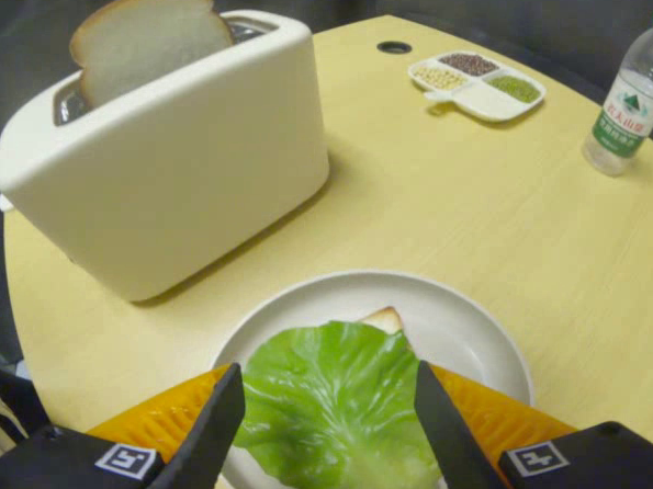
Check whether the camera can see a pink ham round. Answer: No
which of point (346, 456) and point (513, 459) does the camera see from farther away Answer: Point (346, 456) is farther.
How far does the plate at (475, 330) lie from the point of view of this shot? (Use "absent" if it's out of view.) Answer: Depth: 0.213 metres.
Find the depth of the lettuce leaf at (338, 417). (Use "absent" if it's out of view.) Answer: About 0.177 metres.
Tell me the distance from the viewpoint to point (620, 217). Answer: It's about 0.277 metres away.
